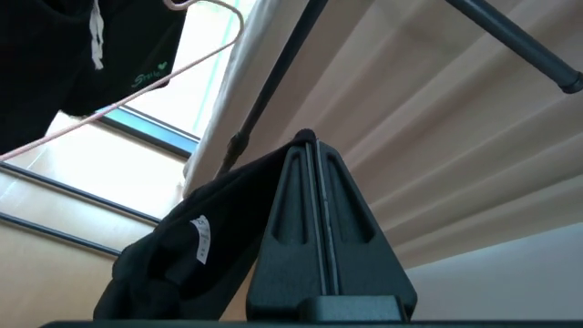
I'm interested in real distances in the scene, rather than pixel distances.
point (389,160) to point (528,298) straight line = 61.0 cm.
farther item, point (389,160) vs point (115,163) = Point (115,163).
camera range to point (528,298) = 87.2 cm.
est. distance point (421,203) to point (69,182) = 119.4 cm.
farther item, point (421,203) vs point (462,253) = Point (462,253).
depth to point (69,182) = 101.9 cm.
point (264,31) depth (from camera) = 55.3 cm.
